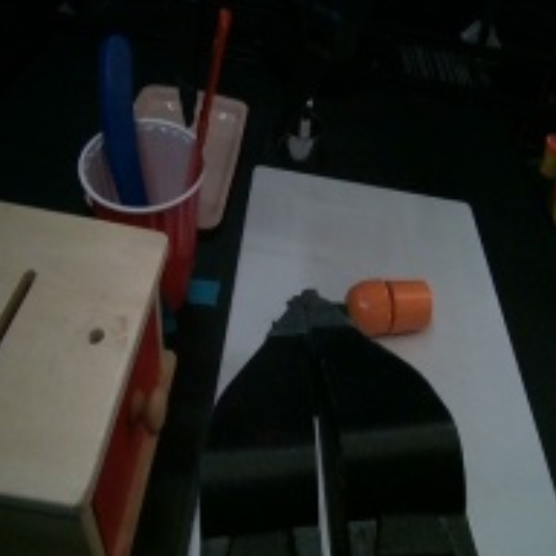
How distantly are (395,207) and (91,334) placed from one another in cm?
37.6

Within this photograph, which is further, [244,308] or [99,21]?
[99,21]

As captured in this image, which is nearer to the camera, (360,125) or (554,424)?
(554,424)

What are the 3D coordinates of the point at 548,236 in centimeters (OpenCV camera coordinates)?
(33.1, -3.8, 53.8)

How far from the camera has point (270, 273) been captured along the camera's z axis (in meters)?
0.45

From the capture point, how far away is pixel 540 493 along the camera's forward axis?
0.35 metres

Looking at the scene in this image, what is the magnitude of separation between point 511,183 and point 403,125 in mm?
156

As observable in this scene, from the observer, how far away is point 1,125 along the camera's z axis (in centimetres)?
52.9

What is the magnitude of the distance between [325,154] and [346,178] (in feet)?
0.13

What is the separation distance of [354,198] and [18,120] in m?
0.40

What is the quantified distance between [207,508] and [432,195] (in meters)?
0.54

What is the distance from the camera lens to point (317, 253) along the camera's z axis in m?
0.47

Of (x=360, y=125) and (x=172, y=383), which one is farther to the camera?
(x=360, y=125)

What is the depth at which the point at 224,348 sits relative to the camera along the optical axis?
396mm

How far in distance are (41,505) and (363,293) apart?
0.27 meters

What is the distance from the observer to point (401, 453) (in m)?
0.07

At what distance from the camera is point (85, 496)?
0.21 metres

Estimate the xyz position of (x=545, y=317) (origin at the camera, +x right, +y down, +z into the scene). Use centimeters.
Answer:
(27.8, 3.1, 46.0)

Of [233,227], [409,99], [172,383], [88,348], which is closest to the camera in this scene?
[88,348]

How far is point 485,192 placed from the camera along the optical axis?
574mm

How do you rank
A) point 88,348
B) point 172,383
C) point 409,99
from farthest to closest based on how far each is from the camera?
point 409,99, point 172,383, point 88,348

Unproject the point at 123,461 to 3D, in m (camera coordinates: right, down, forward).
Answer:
(-0.094, 0.084, 0.282)

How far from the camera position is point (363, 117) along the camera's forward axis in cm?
63.8
